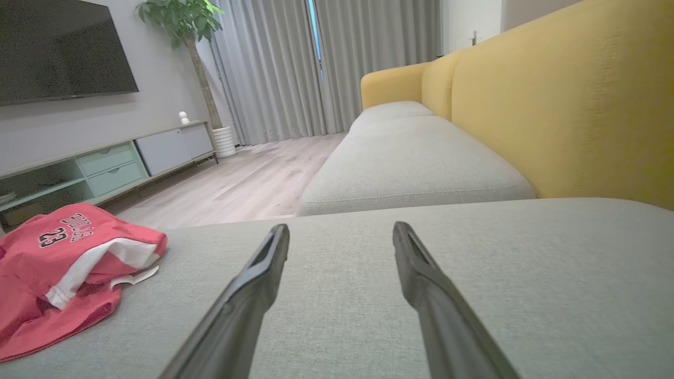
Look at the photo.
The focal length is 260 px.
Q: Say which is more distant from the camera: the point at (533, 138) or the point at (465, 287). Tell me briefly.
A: The point at (533, 138), it's more distant.
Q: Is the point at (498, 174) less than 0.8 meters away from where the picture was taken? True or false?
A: True.
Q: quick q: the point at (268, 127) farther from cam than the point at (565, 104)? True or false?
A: True.
